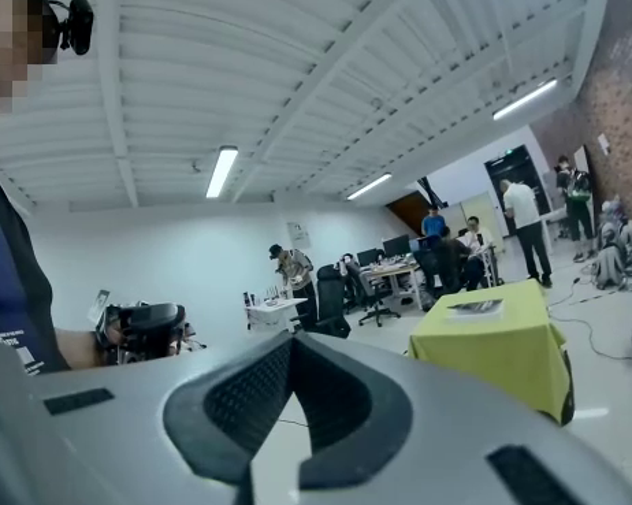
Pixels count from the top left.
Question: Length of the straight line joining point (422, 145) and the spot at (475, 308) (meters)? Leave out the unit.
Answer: 3.99

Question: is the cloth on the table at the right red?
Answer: No, it's yellow-green.

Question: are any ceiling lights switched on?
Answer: Yes, the long ceiling lights are lit.

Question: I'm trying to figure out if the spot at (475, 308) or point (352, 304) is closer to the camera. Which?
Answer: spot at (475, 308)

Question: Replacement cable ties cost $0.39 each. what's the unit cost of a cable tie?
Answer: $0.39 each

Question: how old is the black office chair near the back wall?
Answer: Can't tell the chair's age from the photo.

